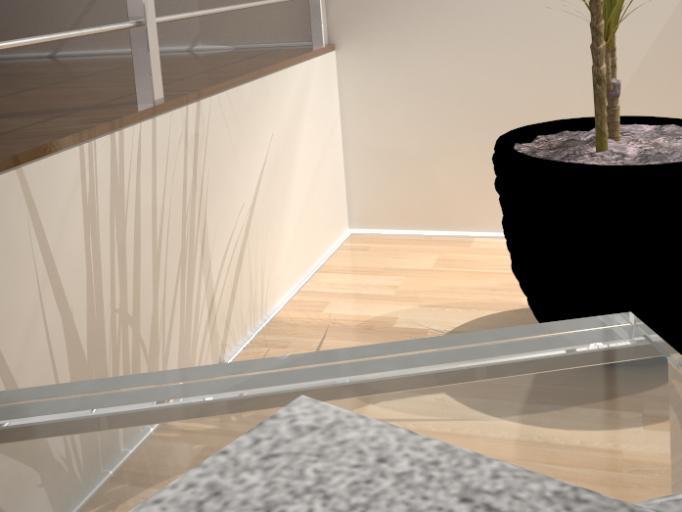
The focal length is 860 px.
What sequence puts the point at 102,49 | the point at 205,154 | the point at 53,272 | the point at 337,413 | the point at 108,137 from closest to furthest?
1. the point at 337,413
2. the point at 53,272
3. the point at 108,137
4. the point at 205,154
5. the point at 102,49

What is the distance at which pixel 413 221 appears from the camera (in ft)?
6.59

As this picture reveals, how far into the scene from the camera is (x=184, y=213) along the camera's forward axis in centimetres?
130

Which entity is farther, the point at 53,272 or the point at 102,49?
the point at 102,49

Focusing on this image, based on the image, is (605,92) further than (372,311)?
No

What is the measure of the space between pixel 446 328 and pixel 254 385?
1048 mm

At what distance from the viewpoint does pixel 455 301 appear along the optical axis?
64.4 inches

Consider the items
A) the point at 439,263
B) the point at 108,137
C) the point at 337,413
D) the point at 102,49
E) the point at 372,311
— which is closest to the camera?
the point at 337,413

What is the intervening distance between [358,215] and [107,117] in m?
0.99

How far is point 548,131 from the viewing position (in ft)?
4.68

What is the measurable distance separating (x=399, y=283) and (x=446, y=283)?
0.30 feet

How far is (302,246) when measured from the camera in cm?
178

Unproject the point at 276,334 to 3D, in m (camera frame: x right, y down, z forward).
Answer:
(-0.11, 0.13, 1.56)

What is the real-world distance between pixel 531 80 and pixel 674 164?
0.74 m

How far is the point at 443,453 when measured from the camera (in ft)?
0.81

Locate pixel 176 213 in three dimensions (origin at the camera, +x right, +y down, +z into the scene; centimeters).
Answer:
(-24, -6, 128)

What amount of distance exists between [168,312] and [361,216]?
84 cm

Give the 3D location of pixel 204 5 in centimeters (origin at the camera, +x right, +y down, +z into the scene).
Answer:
(-33, -59, 199)

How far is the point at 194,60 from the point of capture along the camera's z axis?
5.87 feet

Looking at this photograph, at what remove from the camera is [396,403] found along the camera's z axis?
474mm

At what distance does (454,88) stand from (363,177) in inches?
12.0

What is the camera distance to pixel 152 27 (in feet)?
3.94

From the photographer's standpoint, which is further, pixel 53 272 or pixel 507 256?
pixel 507 256
